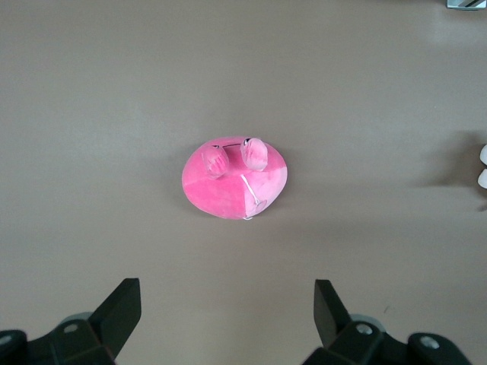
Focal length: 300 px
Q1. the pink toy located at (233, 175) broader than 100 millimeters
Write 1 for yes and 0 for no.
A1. 1

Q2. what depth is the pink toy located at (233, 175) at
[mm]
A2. 470 millimeters, roughly.

